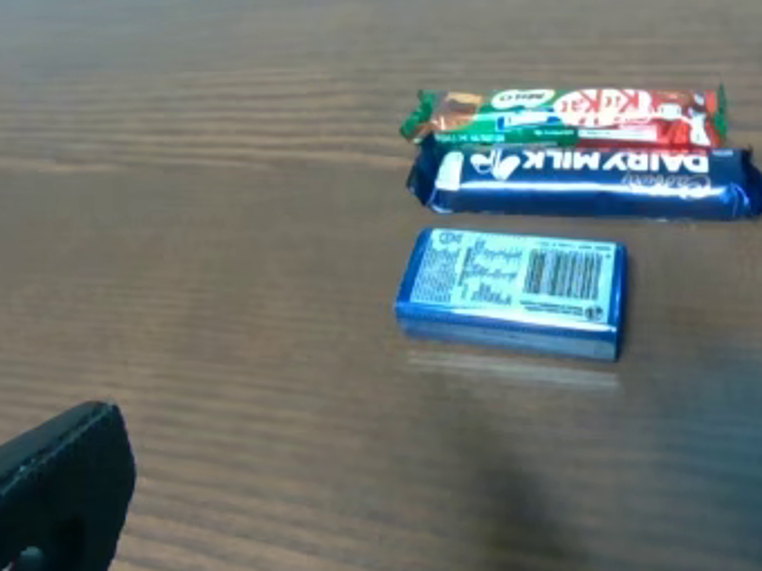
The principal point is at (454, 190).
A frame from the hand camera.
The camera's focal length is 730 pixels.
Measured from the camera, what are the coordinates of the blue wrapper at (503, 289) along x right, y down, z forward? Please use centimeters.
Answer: (1.6, 3.5, 25.0)
